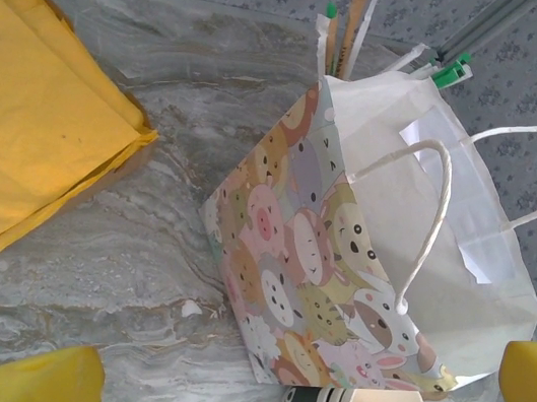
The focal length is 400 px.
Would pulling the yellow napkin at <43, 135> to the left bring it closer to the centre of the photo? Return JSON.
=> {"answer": "no"}
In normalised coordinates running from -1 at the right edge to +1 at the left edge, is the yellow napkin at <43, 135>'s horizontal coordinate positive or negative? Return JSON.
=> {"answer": "positive"}
